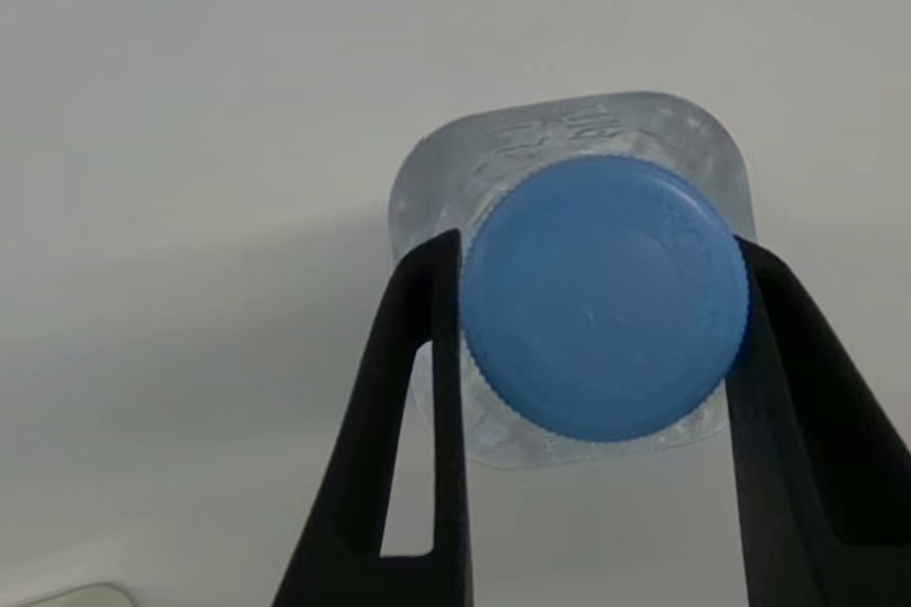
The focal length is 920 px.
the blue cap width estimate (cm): 2.9
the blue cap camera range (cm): 9.3
